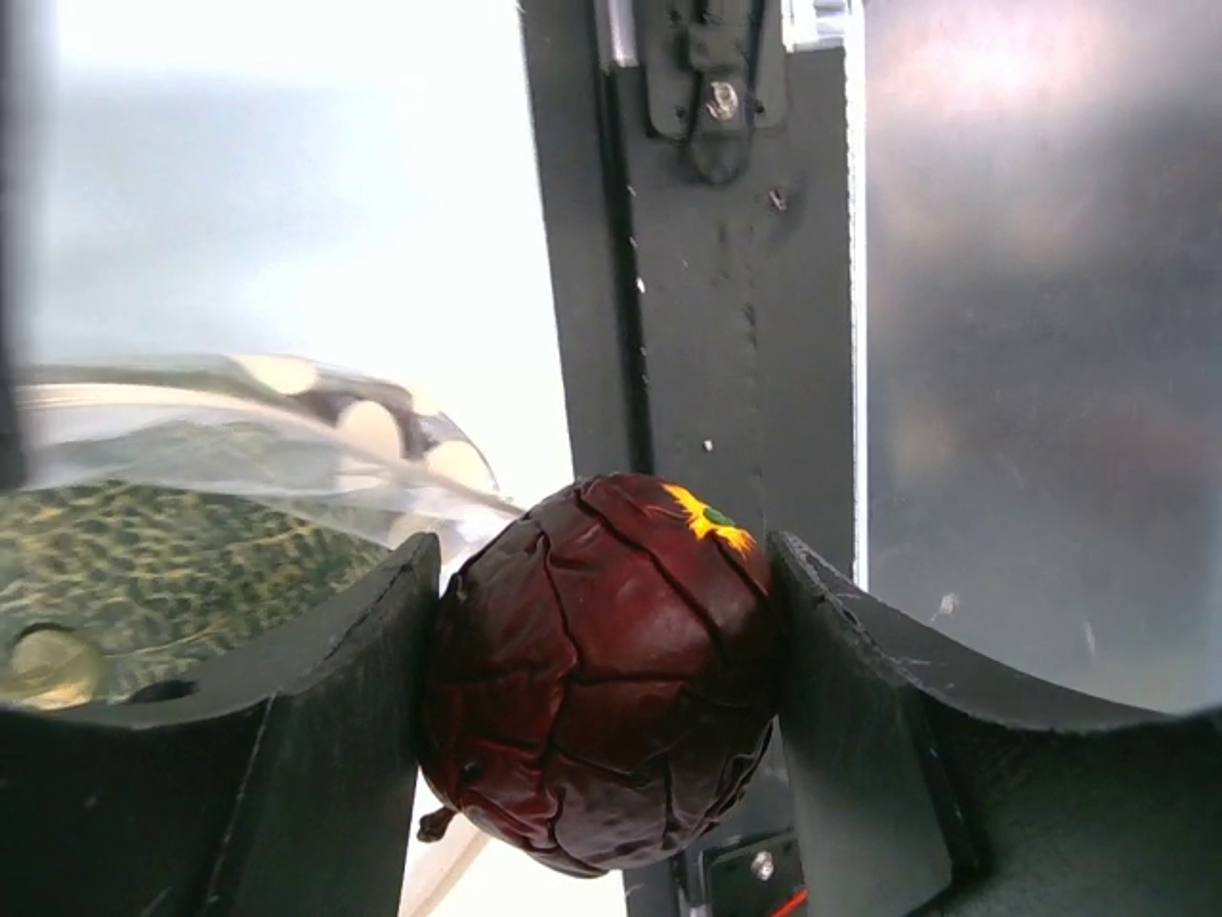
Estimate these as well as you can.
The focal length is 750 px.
- the grapes z distance from camera: 107 mm
- one of the grapes grasp width: 58 mm
